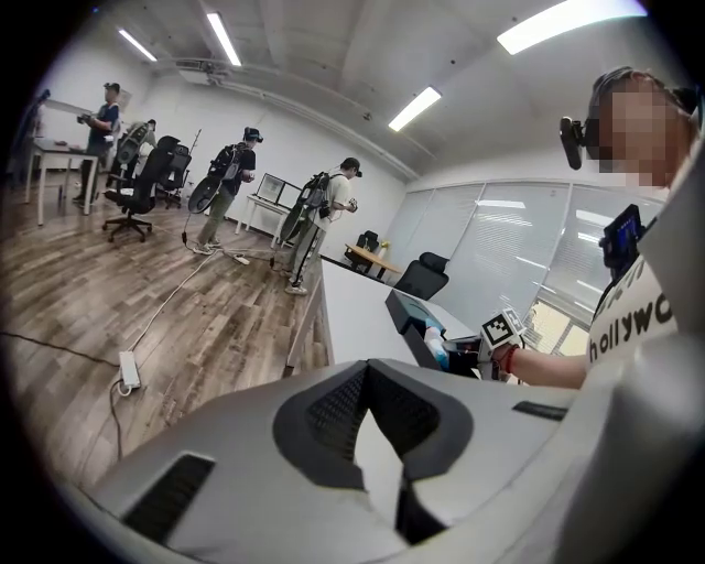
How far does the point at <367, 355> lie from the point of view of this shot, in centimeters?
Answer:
Approximately 31.2 centimeters.
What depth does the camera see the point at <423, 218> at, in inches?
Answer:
111.2 inches or so.
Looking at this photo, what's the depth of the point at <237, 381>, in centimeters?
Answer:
That's 68.1 centimeters.
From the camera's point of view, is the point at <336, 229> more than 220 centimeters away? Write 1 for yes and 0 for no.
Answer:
1
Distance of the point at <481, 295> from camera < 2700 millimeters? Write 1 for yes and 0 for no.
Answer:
1
